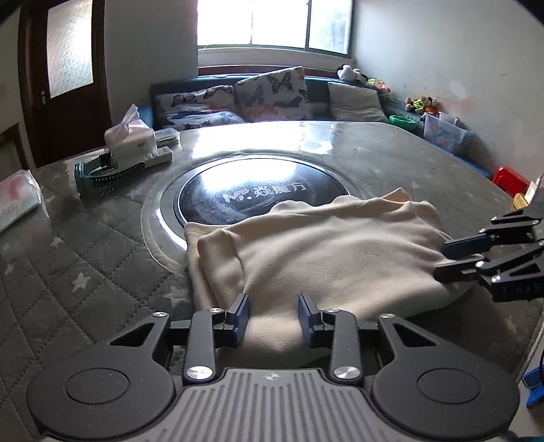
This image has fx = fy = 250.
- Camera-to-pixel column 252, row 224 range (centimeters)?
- 23.9 cm.
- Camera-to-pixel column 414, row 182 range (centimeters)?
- 39.8 cm.
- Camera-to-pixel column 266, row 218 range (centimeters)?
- 24.7 cm.
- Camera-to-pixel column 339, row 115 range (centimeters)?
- 210.7 cm.
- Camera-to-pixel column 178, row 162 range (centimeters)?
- 40.6 cm.
